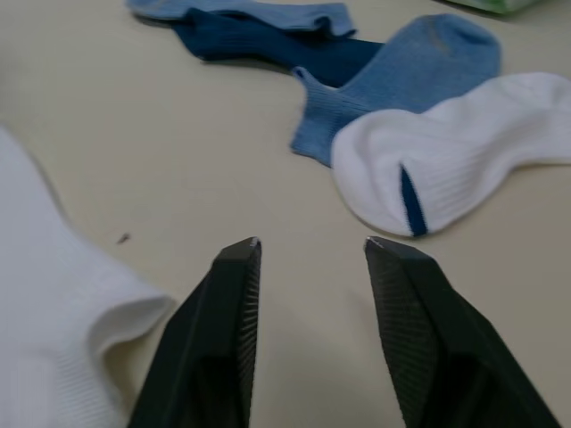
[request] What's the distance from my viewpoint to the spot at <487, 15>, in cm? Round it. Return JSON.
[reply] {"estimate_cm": 34}
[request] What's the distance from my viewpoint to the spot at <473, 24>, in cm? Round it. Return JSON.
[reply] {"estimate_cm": 28}
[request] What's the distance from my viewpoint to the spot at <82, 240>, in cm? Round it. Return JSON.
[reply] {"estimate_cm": 16}
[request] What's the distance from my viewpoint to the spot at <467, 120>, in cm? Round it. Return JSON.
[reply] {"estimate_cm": 23}
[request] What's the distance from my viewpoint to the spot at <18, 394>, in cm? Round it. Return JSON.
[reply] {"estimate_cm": 11}
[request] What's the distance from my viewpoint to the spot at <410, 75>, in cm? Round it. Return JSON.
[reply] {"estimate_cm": 24}
